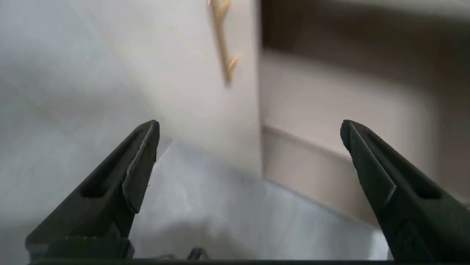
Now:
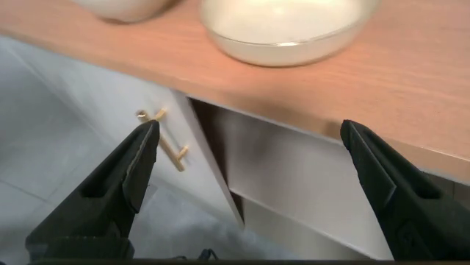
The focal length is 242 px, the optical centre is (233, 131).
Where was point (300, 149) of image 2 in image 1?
[334, 89]
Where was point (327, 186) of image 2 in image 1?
[363, 121]
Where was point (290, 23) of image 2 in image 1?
out of view
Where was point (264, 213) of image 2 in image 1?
[283, 164]
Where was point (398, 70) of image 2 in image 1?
out of view
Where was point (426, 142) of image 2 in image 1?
out of view
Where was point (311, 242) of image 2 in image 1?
[330, 191]
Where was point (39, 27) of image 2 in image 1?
out of view
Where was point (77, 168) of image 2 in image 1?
[99, 107]
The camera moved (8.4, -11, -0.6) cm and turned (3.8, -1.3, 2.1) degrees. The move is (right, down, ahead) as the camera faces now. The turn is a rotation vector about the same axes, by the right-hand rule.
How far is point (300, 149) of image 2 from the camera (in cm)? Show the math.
In image 1: (334, 89)
Lens distortion: small
With the camera's turn undone = (334, 89) rotated by (-3.8, 1.3, -2.1) degrees = (338, 101)
Disparity in y = 101 - 149 = -48 px
Pixels from centre = 101 - 131 = -30 px
Depth = (focal length · move down - pixels from centre · move ahead) / disparity = (242 · (-11) - (-30) · (-0.6)) / (-48) = (-2662 - 18) / (-48) = -2680 / (-48) = 55.8 cm
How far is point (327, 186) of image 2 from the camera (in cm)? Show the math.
In image 1: (363, 121)
Lens distortion: small
With the camera's turn undone = (363, 121) rotated by (-3.8, 1.3, -2.1) degrees = (370, 132)
Disparity in y = 132 - 186 = -54 px
Pixels from centre = 132 - 131 = 1 px
Depth = (focal length · move down - pixels from centre · move ahead) / disparity = (242 · (-11) - 1 · (-0.6)) / (-54) = (-2662 - (-0.6)) / (-54) = -2661.4 / (-54) = 49.3 cm
